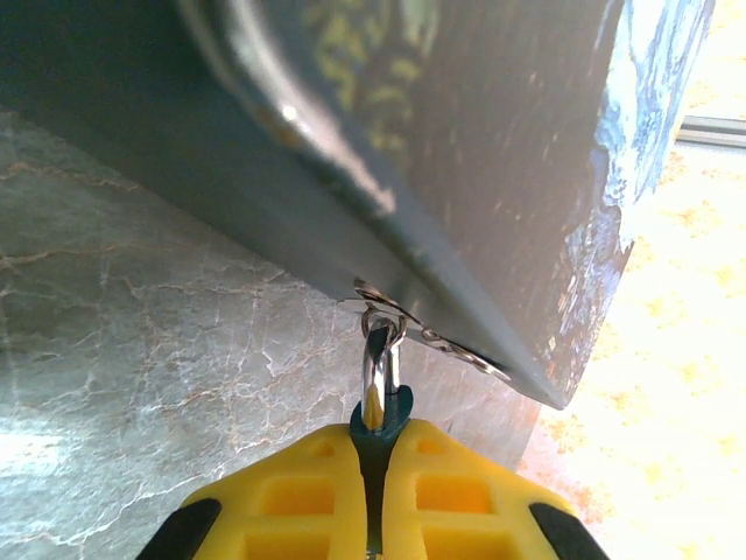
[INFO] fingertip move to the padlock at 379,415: 0.1 cm right, 1.4 cm up and 0.5 cm back
